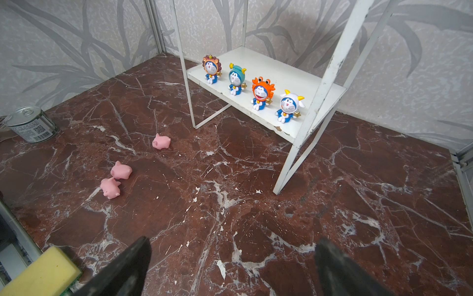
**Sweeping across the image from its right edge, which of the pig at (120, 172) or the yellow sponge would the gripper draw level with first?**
the pig

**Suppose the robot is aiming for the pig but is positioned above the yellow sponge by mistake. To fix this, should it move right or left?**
right

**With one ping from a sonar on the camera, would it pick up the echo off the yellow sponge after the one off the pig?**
no

